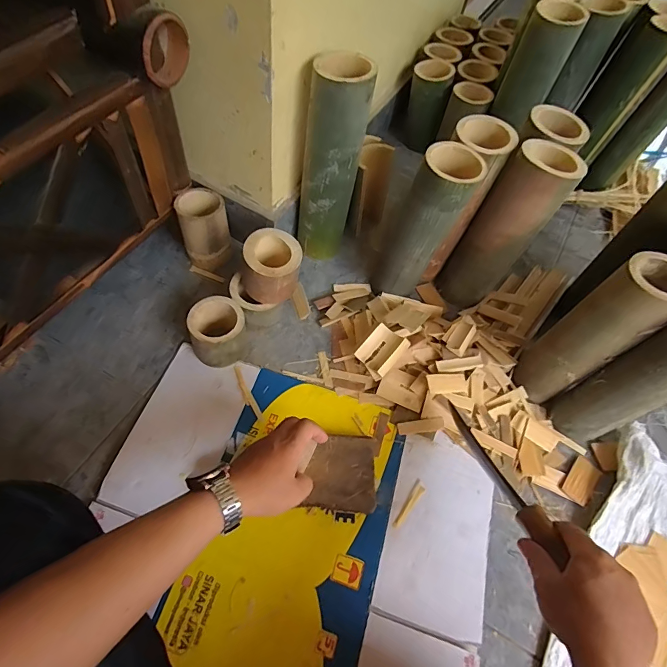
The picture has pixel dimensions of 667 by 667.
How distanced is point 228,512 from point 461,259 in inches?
23.25

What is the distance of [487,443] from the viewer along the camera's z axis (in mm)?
643

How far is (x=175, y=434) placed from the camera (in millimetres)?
592

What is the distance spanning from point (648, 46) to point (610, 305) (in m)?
0.576

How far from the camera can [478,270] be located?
2.391 feet

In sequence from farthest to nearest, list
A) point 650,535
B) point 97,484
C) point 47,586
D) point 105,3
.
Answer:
point 650,535 > point 97,484 > point 105,3 > point 47,586

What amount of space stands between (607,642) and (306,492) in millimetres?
282

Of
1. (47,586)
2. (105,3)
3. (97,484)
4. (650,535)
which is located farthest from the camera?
(650,535)

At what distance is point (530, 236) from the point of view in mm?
666

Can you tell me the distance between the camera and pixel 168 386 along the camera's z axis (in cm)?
63.1

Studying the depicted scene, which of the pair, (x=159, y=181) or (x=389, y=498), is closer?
(x=389, y=498)

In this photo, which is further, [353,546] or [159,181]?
[159,181]

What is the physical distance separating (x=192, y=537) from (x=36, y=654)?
0.134 m

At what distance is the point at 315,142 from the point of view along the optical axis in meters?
0.647

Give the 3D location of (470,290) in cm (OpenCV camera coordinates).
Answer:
(23.9, -7.4, 76.3)

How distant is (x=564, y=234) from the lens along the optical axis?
3.212 ft

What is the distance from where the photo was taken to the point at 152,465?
1.845ft

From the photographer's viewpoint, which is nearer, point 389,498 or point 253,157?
point 389,498

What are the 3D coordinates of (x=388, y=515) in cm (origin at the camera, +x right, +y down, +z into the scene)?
(7.5, 26.4, 57.7)

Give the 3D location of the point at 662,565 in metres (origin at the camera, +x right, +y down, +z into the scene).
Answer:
(0.452, 0.326, 0.595)

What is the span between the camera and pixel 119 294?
717mm

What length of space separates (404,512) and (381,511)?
0.032 m

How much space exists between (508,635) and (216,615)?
14.69 inches
